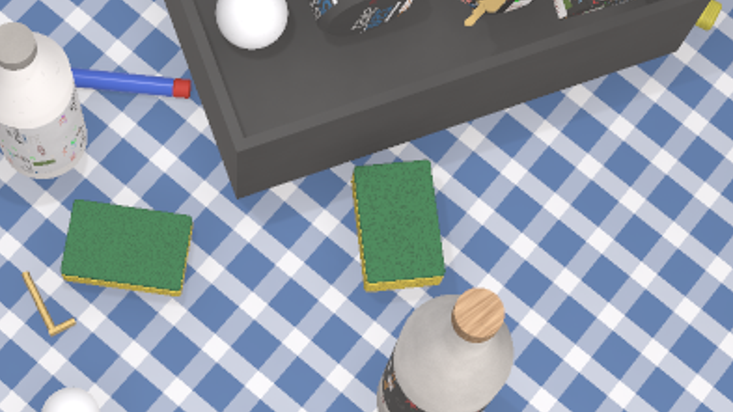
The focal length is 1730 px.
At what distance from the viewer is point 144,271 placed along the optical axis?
1.304 m

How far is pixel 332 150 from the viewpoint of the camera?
51.90 inches

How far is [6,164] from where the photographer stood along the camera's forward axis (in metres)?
1.345

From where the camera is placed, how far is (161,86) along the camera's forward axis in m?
1.356

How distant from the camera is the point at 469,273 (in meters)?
1.347

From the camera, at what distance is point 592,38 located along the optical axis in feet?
4.229

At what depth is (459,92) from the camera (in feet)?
4.253
